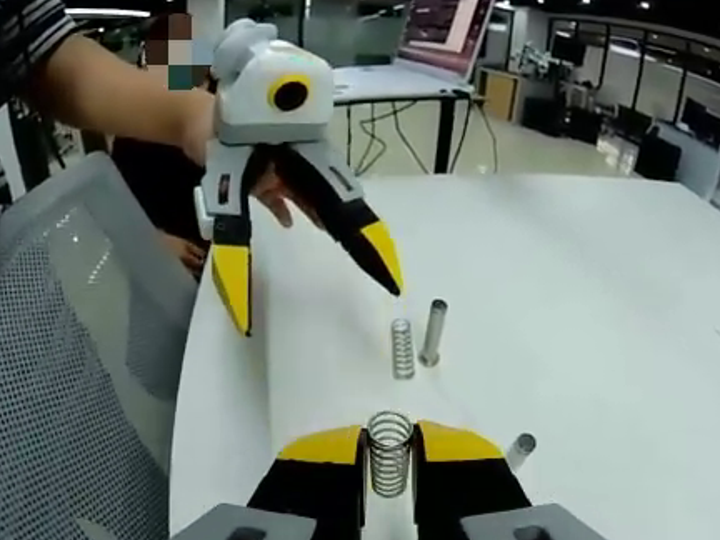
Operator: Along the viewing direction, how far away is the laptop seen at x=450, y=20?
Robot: 54 centimetres
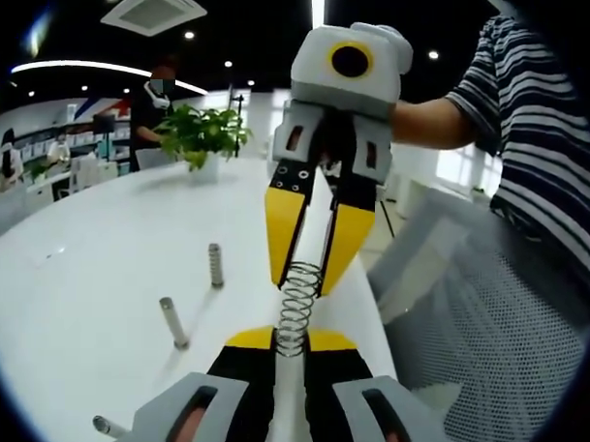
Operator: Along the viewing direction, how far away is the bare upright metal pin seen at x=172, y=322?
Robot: 13 centimetres
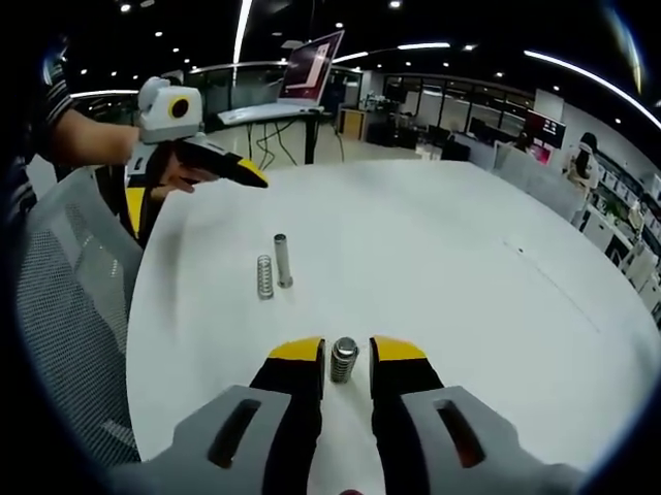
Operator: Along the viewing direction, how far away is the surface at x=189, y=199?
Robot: 37 centimetres
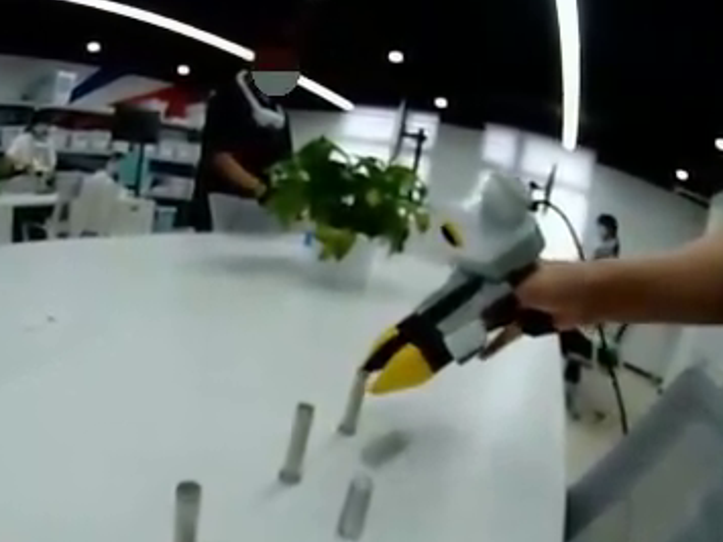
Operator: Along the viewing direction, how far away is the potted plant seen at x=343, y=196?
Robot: 95 centimetres
